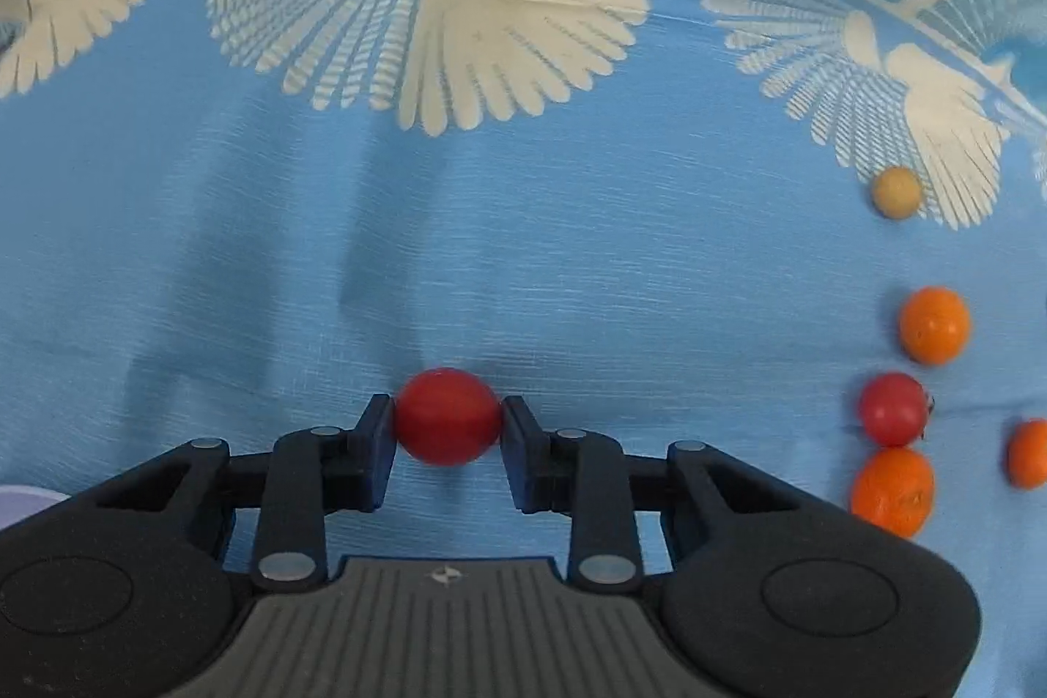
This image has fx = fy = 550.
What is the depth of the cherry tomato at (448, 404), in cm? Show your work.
Real size ≈ 2.6 cm
Edges: (448, 368), (448, 466)
Size in pixels = 466 - 368 = 98 px
Distance from the camera = focal length · real size / size in pixels = 550 · 2.6 / 98 = 14.6 cm
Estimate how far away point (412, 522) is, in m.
0.154
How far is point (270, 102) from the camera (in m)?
0.204
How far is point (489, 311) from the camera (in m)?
0.181
